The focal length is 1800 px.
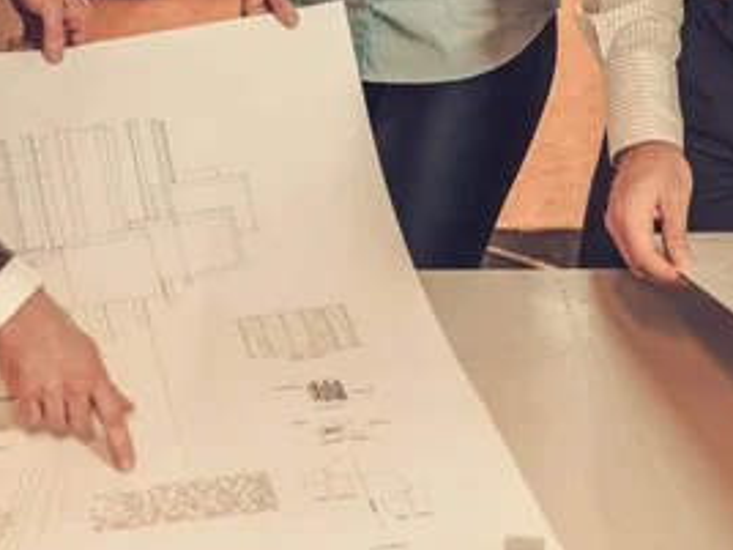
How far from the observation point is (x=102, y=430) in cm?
118

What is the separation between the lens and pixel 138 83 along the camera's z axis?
141 centimetres

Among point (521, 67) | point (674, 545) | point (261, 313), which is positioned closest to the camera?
point (674, 545)

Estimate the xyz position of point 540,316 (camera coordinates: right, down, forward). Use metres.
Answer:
(0.13, 0.03, 1.34)

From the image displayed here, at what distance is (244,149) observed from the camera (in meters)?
1.40

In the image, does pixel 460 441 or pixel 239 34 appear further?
pixel 239 34

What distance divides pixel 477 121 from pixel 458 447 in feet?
1.48

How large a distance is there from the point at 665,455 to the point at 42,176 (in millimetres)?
513

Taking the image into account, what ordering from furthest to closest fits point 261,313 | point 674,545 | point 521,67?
point 521,67 → point 261,313 → point 674,545

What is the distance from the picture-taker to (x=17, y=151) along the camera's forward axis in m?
1.36

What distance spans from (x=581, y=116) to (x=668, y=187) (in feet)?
6.74

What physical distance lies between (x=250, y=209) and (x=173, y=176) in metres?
0.06

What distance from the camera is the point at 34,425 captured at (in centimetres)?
118

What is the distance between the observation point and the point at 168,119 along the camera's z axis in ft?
4.58

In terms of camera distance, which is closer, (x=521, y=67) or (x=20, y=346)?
(x=20, y=346)

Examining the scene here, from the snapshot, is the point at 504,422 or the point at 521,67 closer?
the point at 504,422

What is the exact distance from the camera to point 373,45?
60.5 inches

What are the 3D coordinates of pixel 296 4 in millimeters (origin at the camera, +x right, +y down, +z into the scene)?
(-61, -237, 1575)

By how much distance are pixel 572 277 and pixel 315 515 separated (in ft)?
1.21

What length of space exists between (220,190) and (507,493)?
1.24ft

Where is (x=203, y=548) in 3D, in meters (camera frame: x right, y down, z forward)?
(-0.10, 0.16, 1.08)

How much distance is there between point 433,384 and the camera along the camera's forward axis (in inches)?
48.9

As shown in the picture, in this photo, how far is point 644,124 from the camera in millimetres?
1264
